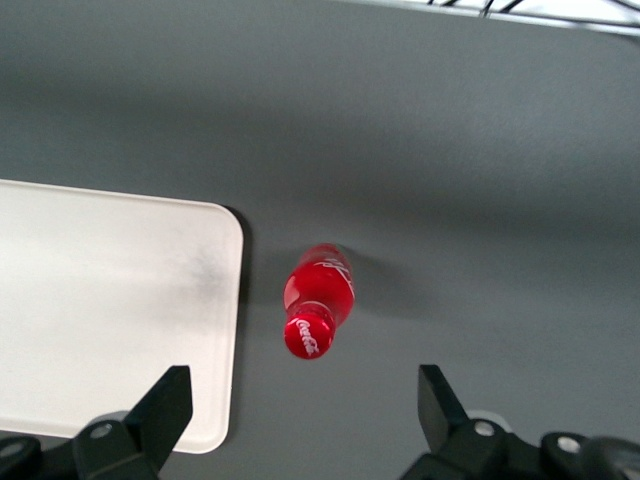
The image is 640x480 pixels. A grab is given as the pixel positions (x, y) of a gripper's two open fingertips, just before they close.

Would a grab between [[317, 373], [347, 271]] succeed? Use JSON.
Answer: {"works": true}

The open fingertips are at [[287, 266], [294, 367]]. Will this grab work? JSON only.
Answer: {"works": true}

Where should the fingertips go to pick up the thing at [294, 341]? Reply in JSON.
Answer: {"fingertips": [[274, 300], [354, 313]]}

